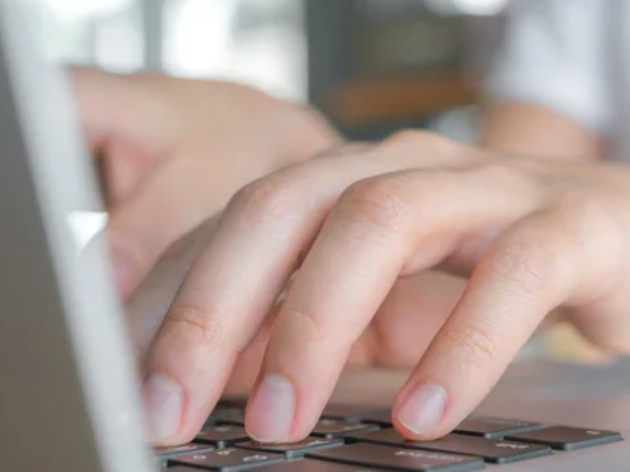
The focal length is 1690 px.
What's the depth to the laptop keyboard located at (337,460)? Give it in centimetres.
The camera depth at the laptop keyboard located at (337,460) is 39.5 cm.
I'd like the distance from the camera to the black key located at (466,446). Give it in centimetres.
Relative to the camera, the black key located at (466,446) sits at a depth of 41.7 cm.
In this picture, how far from the camera is the spot at pixel (28,454)? Give it in centimetres.
The camera is separated from the spot at pixel (28,454) by 29.0 cm.
What's the range from the camera to the spot at pixel (6,124)? Give it in centimetres.
From where the picture was taken, the spot at pixel (6,124) is about 27.9 cm away.
